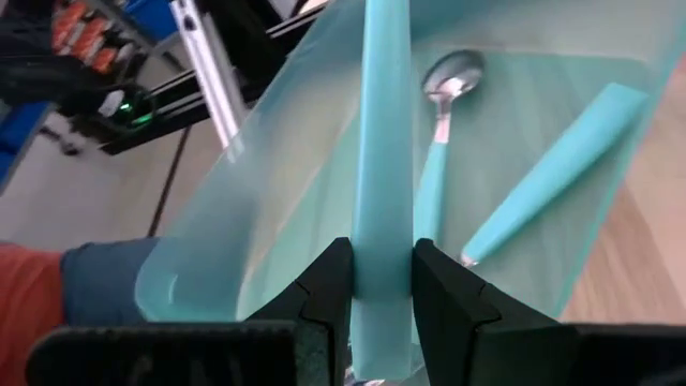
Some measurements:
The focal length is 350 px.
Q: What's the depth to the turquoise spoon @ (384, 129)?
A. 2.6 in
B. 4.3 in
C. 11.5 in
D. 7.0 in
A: B
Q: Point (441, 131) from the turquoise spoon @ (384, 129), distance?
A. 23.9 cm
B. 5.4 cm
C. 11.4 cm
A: C
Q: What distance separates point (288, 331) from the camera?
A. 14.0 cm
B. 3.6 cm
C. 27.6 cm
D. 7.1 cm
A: B
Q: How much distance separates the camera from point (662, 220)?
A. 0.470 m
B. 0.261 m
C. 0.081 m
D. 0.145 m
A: D
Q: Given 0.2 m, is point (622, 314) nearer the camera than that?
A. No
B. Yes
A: B
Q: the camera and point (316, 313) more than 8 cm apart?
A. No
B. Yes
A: A
